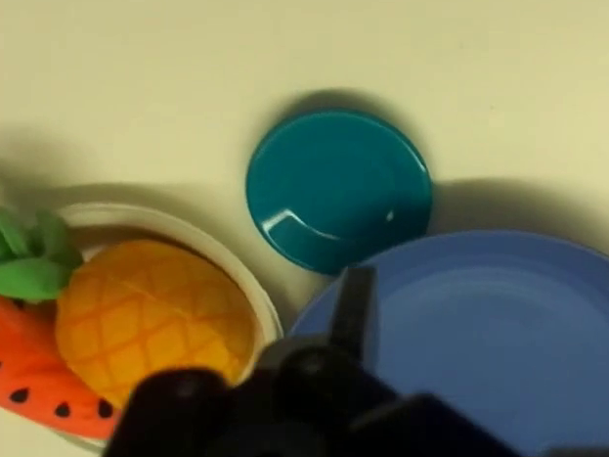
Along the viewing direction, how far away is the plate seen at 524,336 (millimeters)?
About 408 millimeters
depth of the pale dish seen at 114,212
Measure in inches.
About 16.1 inches
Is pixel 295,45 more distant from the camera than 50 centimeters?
No
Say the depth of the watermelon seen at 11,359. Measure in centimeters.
About 40.7 centimeters
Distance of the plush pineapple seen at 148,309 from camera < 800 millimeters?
Yes
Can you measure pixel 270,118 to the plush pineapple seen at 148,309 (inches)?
About 4.4 inches
